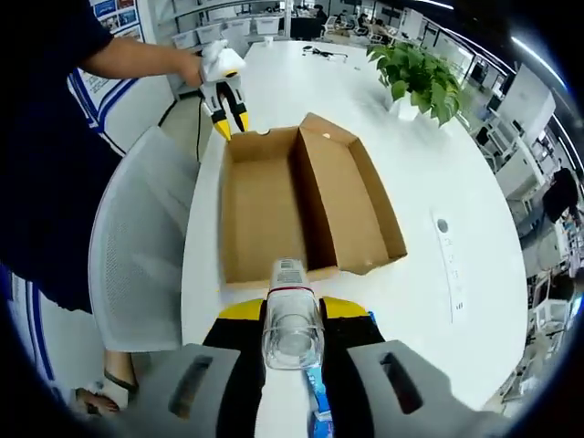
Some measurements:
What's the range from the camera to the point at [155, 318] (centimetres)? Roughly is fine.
Approximately 24 cm.
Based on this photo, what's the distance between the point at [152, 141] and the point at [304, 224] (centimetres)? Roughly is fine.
Approximately 37 cm.
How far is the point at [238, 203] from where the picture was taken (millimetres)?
Approximately 380 mm.
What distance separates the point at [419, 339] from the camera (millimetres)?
Approximately 264 mm.
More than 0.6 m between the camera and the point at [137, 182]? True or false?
False.
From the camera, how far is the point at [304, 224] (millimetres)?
Approximately 367 mm.
